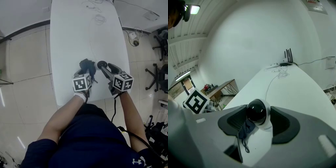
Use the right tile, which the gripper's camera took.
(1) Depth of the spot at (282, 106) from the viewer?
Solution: Looks like 17.8 cm.
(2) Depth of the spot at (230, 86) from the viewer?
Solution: Looks like 161.7 cm.
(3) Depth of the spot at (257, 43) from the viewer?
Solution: Looks like 78.1 cm.
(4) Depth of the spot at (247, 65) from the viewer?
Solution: Looks like 109.6 cm.
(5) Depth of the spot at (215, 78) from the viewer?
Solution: Looks like 189.9 cm.
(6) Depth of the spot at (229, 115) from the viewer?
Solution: Looks like 6.9 cm.
